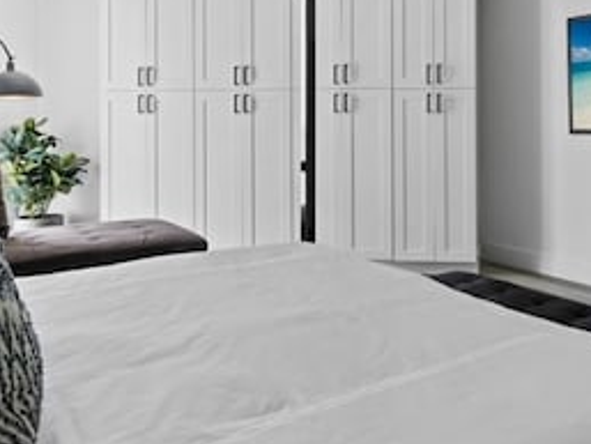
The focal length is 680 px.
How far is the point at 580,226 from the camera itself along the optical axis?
4.40 m

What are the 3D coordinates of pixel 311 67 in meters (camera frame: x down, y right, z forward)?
(-0.60, 0.07, 2.67)

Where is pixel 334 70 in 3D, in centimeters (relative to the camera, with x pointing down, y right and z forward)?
(-110, 29, 490)

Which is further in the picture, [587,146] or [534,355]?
[587,146]

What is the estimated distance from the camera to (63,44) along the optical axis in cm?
562

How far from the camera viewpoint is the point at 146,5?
17.0ft

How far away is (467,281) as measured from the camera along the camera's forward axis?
238 cm

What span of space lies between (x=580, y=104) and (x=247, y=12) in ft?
8.12

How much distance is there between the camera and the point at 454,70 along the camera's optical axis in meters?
4.65

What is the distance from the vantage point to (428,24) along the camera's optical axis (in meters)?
4.65

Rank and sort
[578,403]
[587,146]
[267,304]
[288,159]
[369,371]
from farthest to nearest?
[288,159] > [587,146] > [267,304] > [369,371] > [578,403]

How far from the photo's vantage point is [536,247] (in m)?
4.83

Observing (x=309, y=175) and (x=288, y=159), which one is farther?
(x=288, y=159)

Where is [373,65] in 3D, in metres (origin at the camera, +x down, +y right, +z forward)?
(-1.12, 0.56, 4.82)

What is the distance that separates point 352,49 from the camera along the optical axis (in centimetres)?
484

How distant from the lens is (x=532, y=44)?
185 inches

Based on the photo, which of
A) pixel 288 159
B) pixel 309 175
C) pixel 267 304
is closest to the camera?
pixel 267 304

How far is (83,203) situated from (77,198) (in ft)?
0.20

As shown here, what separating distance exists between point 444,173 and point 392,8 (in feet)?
4.09

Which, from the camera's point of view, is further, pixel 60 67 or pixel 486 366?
pixel 60 67

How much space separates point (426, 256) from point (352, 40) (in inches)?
64.6

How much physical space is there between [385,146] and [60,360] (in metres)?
3.65

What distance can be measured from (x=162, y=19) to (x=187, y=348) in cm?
413
